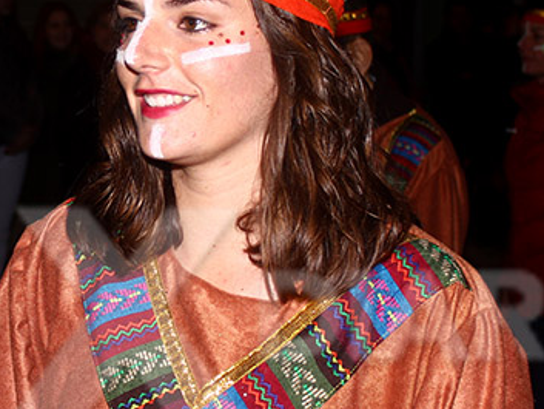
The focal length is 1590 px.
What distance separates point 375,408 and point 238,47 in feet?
1.86

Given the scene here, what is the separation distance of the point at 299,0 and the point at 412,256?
417mm

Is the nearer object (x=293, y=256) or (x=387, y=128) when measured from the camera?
(x=293, y=256)

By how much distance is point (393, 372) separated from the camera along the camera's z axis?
2.33 metres

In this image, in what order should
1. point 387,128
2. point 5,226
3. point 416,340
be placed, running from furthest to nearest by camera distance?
point 5,226
point 387,128
point 416,340

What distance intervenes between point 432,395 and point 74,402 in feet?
1.76

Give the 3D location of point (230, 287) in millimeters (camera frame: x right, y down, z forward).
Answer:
(-63, 126, 2423)

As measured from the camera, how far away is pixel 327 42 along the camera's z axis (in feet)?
8.03

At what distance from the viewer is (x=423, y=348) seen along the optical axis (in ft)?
7.64

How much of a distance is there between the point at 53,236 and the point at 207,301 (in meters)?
0.29

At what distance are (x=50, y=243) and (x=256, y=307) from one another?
0.36 metres

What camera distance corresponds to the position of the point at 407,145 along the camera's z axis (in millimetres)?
5050

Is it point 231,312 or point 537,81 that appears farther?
point 537,81

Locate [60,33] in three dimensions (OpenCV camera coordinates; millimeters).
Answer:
(-1318, -1072, 9883)

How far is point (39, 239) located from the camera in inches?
99.3

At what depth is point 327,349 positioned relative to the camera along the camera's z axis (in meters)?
2.33

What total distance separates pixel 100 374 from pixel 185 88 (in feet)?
1.46

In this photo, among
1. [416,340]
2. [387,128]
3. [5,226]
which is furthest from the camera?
[5,226]

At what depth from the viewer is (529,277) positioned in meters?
5.68

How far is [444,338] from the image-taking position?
2320mm

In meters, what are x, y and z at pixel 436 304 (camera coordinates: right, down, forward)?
(0.24, 0.14, 2.35)

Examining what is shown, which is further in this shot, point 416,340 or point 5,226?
point 5,226

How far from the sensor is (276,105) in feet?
7.99
